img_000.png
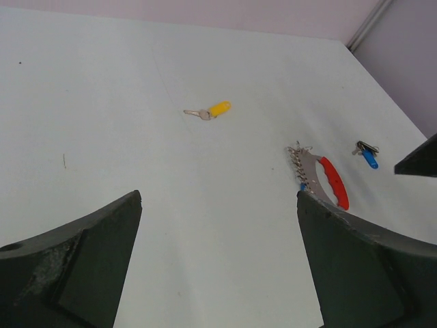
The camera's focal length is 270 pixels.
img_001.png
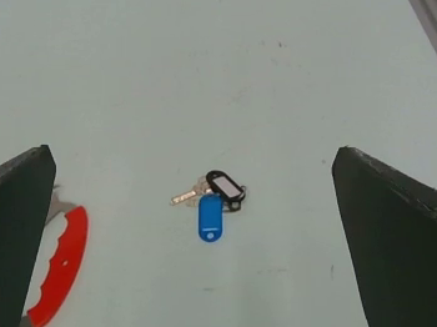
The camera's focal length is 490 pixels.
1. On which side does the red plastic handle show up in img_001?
left
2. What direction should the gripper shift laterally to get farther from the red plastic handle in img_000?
left
